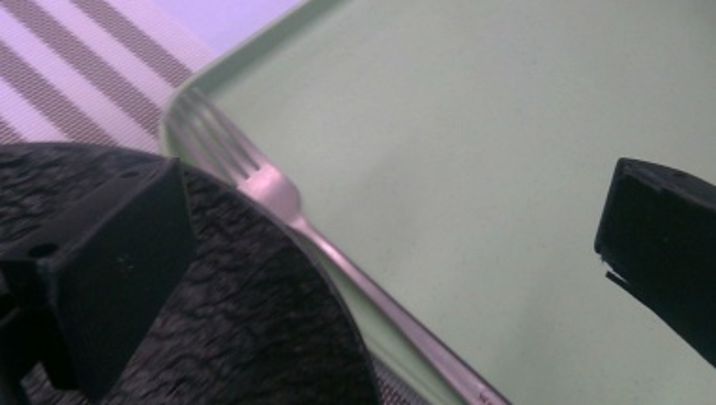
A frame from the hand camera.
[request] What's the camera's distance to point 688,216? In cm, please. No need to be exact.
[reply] 7cm
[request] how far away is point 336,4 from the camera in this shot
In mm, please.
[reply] 216mm
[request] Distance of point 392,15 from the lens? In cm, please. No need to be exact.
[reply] 22cm
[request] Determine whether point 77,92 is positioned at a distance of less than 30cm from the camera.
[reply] Yep
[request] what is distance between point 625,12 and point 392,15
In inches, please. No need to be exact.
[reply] 6in
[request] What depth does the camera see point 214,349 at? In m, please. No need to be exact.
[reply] 0.13m
